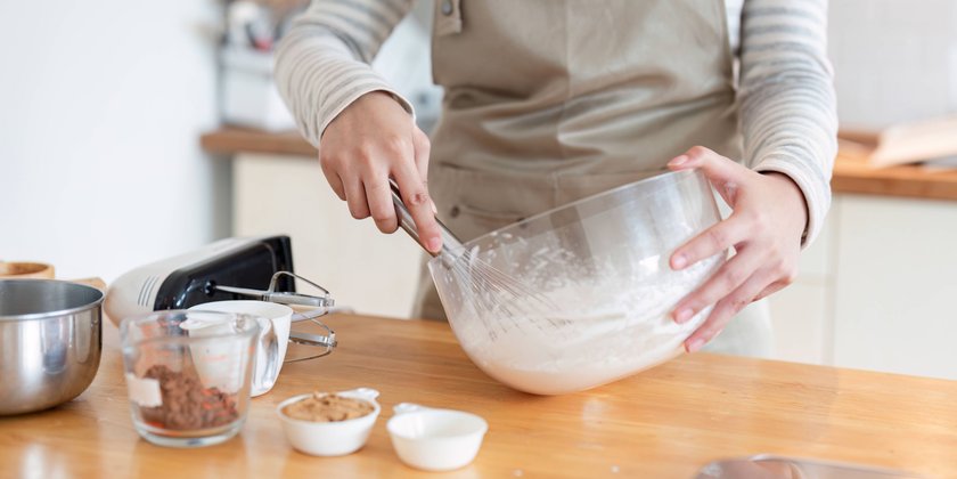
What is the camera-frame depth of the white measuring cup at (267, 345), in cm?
89.9
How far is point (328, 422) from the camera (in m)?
0.741
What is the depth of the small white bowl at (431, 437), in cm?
73.8
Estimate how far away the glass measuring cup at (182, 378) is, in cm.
74.9
